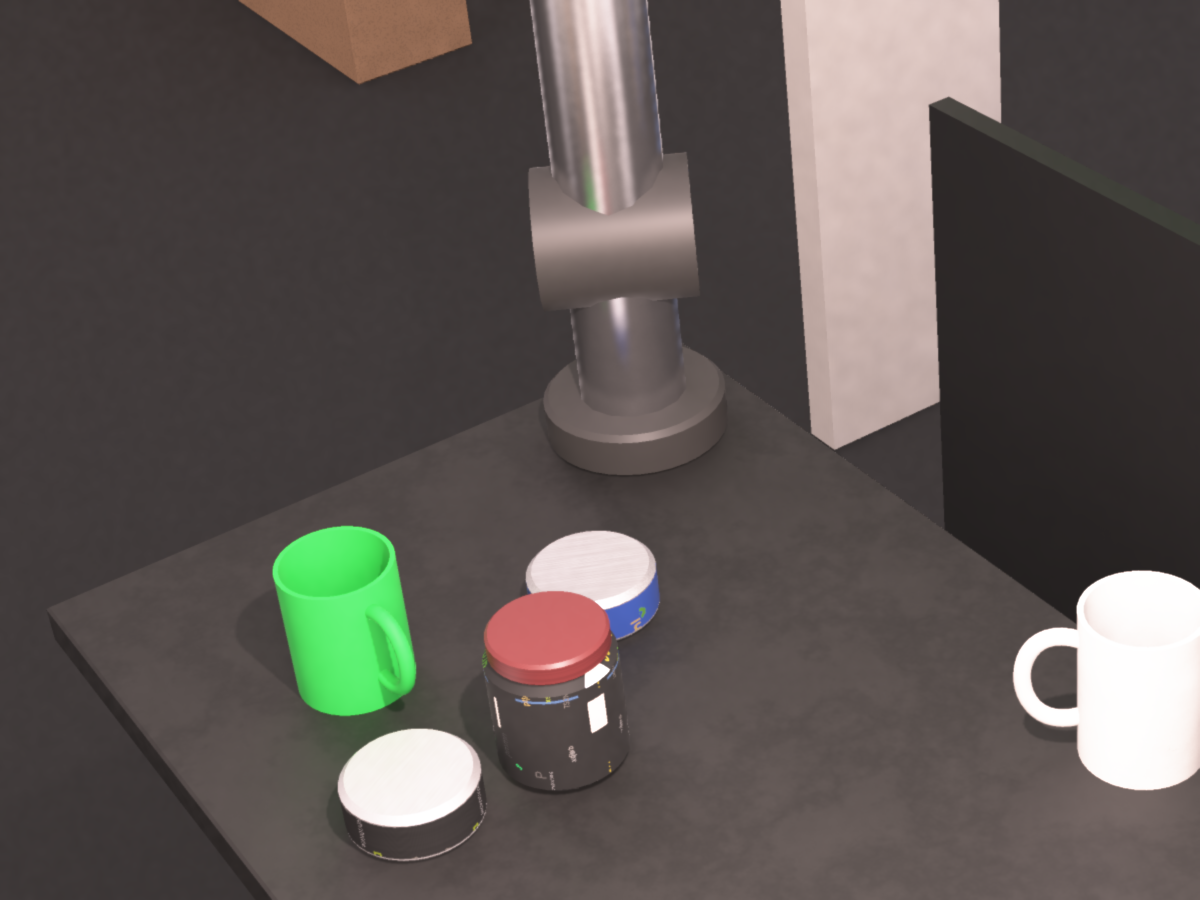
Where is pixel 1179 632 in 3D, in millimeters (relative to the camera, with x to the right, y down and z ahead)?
(337, 106, 1467)

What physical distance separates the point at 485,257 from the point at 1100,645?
2440mm

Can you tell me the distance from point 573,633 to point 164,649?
0.334 metres

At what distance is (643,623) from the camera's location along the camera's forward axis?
1.625 m

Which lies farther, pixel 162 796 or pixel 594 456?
pixel 162 796

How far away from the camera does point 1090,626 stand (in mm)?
1463

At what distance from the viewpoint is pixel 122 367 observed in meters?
3.624

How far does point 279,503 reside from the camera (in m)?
3.292

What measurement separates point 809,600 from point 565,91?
1.209ft

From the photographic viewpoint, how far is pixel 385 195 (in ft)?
13.056

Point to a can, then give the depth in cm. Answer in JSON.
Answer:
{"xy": [412, 794], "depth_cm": 146.8}

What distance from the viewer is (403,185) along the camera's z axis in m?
4.001

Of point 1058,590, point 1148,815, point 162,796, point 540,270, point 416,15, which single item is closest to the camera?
point 1148,815

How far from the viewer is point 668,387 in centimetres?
177.6

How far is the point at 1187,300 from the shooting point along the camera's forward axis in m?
1.786

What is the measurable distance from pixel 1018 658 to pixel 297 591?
1.509ft

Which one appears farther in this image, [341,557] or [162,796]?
[162,796]

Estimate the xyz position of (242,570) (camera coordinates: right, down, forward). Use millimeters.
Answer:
(-245, 83, 1733)
